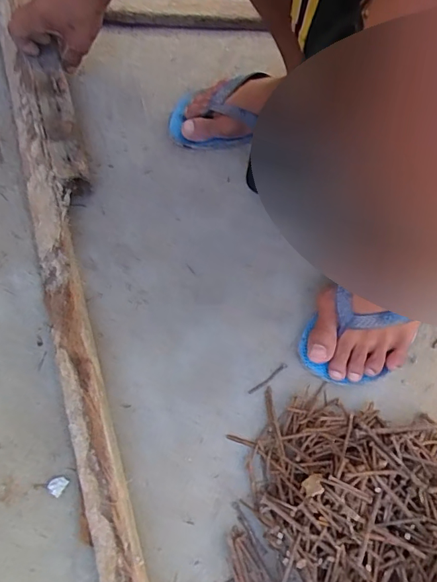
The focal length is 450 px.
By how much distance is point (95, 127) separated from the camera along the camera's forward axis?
1.972ft

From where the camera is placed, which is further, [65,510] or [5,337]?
[5,337]

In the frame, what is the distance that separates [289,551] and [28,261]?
401 mm

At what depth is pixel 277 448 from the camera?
42.6cm

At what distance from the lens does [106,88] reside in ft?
2.087

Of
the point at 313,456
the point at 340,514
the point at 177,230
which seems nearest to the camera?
the point at 340,514

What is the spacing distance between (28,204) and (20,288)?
0.119 m

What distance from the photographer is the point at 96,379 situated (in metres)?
0.427

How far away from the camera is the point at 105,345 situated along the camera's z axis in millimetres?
483

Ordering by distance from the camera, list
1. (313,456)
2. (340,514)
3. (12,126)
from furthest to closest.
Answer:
(12,126), (313,456), (340,514)

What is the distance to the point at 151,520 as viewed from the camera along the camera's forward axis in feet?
1.353

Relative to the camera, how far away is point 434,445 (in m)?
0.424

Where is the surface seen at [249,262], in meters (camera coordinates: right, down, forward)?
(0.036, -0.033, 0.522)

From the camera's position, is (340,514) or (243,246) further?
(243,246)

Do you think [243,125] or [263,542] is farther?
[243,125]

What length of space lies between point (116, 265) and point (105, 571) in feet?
0.979

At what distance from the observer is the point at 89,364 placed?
0.429 metres

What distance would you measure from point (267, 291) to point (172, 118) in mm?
273

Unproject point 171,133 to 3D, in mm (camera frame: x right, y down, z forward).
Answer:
(-62, -206, 586)

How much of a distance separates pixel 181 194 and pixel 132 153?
0.091 m

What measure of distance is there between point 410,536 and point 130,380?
29.1 cm

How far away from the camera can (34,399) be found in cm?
46.6

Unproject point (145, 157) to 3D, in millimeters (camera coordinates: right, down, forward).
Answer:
(-96, -174, 587)
